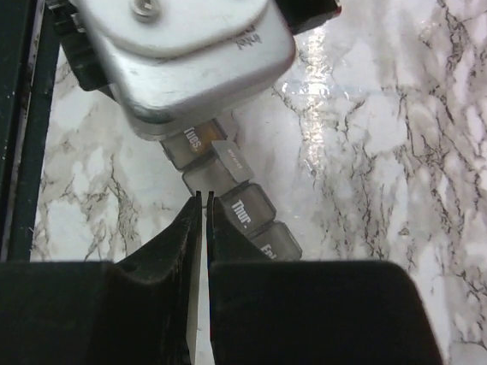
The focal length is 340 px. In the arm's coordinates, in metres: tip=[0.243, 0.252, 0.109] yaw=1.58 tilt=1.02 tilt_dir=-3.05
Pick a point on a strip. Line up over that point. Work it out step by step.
Strip: pixel (251, 212)
Going straight down, the gripper lands at: (229, 207)
Offset right in the picture ≈ 0.017 m
Offset up in the picture ≈ -0.003 m
Picture right, in the arm's axes = (cos(yaw), sin(yaw)) = (cos(1.58), sin(1.58)) = (-0.009, 1.000)
Picture up, in the arm's axes = (-sin(yaw), cos(yaw)) = (-1.000, -0.009)
Move = offset right × picture right + offset up × picture up = 0.017 × (-0.009, 1.000) + (-0.003) × (-1.000, -0.009) = (0.003, 0.017) m
Target = tip + move = (0.243, 0.252) + (0.003, 0.017) = (0.246, 0.269) m
Distance to move = √(0.003² + 0.017²) = 0.017 m
Lined up to begin with (within 0.02 m)? 0.017 < 0.02, so yes
